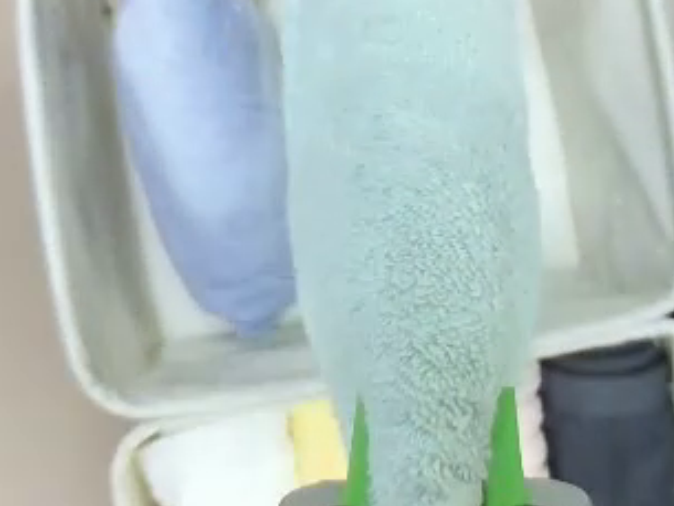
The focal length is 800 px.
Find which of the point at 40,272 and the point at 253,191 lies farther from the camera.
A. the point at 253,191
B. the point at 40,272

B

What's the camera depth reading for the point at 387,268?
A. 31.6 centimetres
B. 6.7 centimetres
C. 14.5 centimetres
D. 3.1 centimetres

C

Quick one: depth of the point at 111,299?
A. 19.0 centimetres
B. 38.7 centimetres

B

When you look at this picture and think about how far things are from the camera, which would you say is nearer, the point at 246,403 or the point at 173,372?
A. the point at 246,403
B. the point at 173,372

A

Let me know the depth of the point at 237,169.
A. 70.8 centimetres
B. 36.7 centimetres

B

